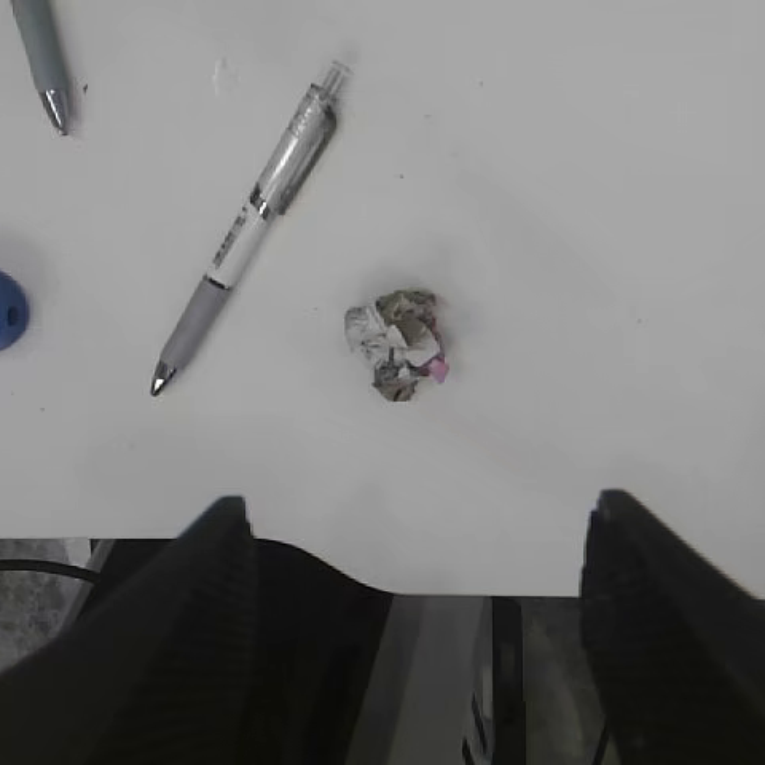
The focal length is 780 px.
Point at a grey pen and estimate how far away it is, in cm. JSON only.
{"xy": [308, 134], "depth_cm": 29.4}
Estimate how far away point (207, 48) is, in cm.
30.1
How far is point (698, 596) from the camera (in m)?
0.09
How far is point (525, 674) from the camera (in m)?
1.19
